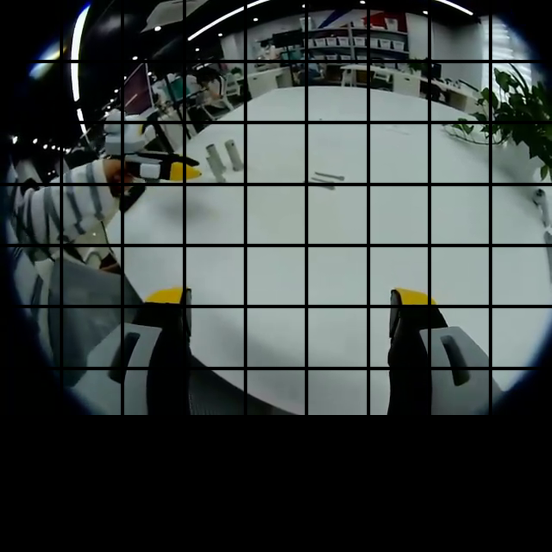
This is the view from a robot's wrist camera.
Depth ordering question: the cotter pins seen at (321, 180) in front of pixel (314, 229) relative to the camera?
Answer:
no
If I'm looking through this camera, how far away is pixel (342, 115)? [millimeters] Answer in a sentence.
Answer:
Looking through the camera, pixel (342, 115) is about 485 millimeters away.
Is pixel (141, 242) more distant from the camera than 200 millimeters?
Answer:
yes
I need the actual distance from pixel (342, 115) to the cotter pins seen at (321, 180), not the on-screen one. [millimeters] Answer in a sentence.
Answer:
The Euclidean distance from pixel (342, 115) to the cotter pins seen at (321, 180) measures 329 millimeters.
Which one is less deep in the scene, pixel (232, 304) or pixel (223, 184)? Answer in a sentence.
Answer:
For pixel (232, 304) versus pixel (223, 184), closer to the camera is pixel (232, 304).
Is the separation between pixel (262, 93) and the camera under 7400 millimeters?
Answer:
yes
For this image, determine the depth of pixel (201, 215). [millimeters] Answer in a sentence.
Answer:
In camera coordinates, pixel (201, 215) has a depth of 291 millimeters.
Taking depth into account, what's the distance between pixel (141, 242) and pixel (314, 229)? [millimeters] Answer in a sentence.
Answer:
The 3D distance between pixel (141, 242) and pixel (314, 229) comes to 328 millimeters.
